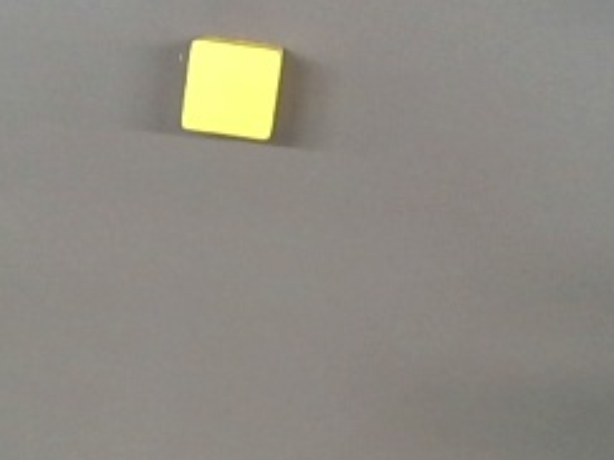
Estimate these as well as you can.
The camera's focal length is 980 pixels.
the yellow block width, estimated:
5.0 cm.
